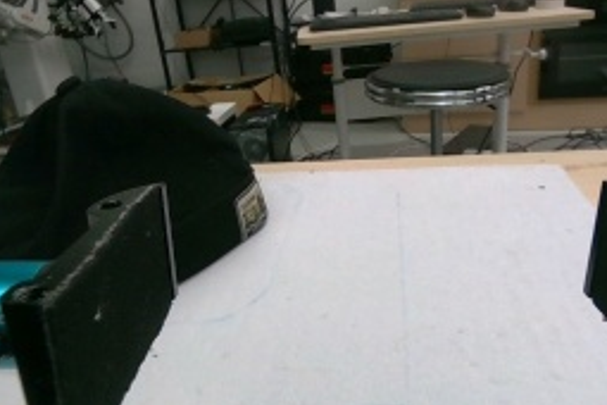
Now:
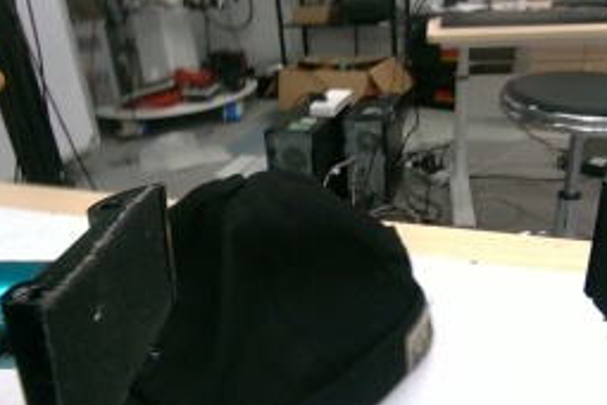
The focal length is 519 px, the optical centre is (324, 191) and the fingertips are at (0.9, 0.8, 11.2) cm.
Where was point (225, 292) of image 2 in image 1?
[61, 161]
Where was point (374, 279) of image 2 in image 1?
[208, 165]
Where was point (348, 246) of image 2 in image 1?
[182, 136]
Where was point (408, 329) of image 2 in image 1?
[236, 198]
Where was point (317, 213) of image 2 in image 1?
[148, 103]
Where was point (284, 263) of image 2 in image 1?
[120, 144]
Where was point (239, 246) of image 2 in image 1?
[72, 124]
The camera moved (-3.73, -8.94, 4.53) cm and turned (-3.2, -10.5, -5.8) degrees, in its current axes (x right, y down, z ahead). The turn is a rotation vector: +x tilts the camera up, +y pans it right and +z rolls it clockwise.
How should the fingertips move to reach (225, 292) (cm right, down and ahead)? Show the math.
Same point in image 1: (61, 161)
Lens distortion: small
Corrected for the turn = (61, 161) rotated by (3.2, 10.5, 5.8) degrees = (176, 115)
Parallax in y = 115 - 292 = -177 px
Pixels from centre = 115 - 191 = -76 px
Depth = (focal length * move down - pixels from centre * move ahead) / parallax = (519 * (-8.94) - (-76) * 4.53) / (-177) = (-4639.86 - (-344.28)) / (-177) = -4295.58 / (-177) = 24.3 cm
Right of the camera = (x - centre x) * depth / focal length = (225 - 324) * 24.3 / 519 = -4.6 cm
Down from the camera = (y - centre y) * depth / focal length = (292 - 191) * 24.3 / 519 = 4.7 cm
Offset = (right, down, depth) - fingertips = (-4.6, 4.7, 24.3) - (0.9, 0.8, 11.2) = (-5.5, 3.9, 13.1) cm
Between the fingers? no
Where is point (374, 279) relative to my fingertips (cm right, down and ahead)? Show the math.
Same point in image 1: (208, 165)
Lens distortion: small
Corrected for the turn = (208, 165) rotated by (3.2, 10.5, 5.8) degrees = (309, 130)
Parallax in y = 130 - 279 = -149 px
Pixels from centre = 130 - 191 = -61 px
Depth = (focal length * move down - pixels from centre * move ahead) / parallax = (519 * (-8.94) - (-61) * 4.53) / (-149) = (-4639.86 - (-276.33)) / (-149) = -4363.53 / (-149) = 29.3 cm
Right of the camera = (x - centre x) * depth / focal length = (374 - 324) * 29.3 / 519 = 2.8 cm
Down from the camera = (y - centre y) * depth / focal length = (279 - 191) * 29.3 / 519 = 5.0 cm
Offset = (right, down, depth) - fingertips = (2.8, 5.0, 29.3) - (0.9, 0.8, 11.2) = (1.9, 4.2, 18.1) cm
Between the fingers? no
